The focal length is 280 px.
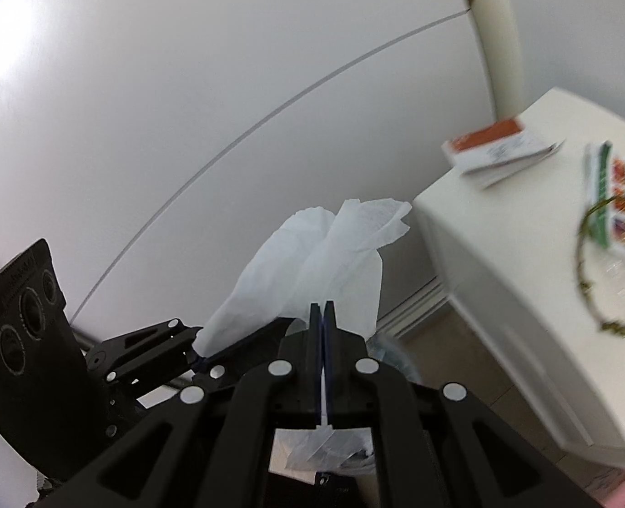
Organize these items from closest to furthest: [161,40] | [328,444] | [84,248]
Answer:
[161,40]
[84,248]
[328,444]

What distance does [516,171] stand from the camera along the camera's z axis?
0.235 meters

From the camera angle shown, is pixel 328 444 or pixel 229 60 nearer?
pixel 229 60

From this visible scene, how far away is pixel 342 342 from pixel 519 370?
380mm

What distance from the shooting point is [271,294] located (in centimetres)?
13.1

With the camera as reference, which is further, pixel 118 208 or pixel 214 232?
pixel 214 232

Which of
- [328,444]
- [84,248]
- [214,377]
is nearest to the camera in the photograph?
[214,377]

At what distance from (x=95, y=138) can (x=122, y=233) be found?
0.137m

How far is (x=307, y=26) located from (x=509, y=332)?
431 millimetres

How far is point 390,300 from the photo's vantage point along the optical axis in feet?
2.136

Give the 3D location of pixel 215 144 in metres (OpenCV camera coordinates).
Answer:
(-0.116, -0.129, 0.299)

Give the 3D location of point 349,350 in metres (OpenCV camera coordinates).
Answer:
(0.012, 0.033, 0.092)

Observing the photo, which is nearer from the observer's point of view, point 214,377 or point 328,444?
point 214,377

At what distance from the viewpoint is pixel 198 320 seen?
46.5 centimetres

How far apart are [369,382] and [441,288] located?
672 millimetres

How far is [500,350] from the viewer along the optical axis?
344mm

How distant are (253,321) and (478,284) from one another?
263 mm

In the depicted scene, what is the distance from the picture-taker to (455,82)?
34.0 centimetres

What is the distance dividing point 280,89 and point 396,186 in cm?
24.5

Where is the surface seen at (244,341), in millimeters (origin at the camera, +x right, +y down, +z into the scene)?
(-31, 40, 120)

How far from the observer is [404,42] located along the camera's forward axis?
0.281 m

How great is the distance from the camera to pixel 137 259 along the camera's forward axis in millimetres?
349

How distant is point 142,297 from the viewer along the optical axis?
0.392 meters
